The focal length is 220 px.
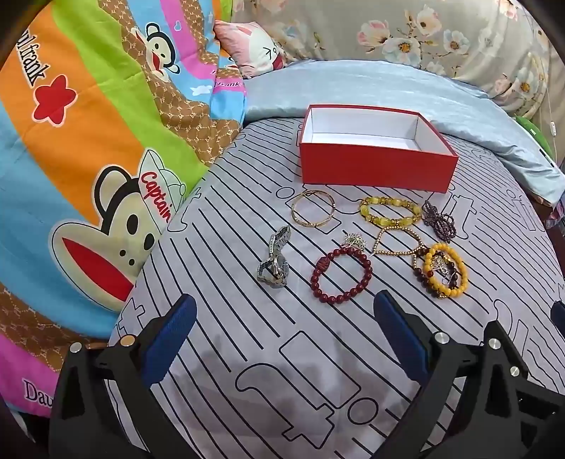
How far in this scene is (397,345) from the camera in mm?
78

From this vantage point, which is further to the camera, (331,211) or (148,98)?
(148,98)

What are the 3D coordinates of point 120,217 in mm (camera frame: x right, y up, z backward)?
(-203, 15, -218)

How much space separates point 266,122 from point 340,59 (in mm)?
868

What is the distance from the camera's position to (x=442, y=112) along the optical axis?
1.372 ft

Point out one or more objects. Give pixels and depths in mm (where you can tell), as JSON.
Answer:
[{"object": "gold bead chain", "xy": [398, 242]}, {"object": "chunky yellow stone bracelet", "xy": [390, 211]}, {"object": "dark red bead bracelet", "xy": [341, 274]}, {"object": "silver watch", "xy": [275, 260], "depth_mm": 231}, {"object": "yellow bead bracelet", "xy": [447, 270]}, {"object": "thin gold bangle", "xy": [313, 208]}]

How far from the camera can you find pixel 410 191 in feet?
0.894

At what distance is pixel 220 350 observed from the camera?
173mm

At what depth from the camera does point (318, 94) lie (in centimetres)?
50.1

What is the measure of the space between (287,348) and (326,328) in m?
0.039

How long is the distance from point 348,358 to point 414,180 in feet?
0.801

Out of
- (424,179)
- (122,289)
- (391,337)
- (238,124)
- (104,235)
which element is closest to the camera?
(391,337)

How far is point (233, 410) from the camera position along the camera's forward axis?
13.2 cm

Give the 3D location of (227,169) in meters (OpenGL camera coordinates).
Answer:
(-0.095, 0.103, -0.358)

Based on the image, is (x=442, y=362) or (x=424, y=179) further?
(x=424, y=179)

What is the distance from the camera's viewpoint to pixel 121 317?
19.5cm

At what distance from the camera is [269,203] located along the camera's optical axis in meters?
0.289

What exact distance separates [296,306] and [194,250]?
5.56 inches
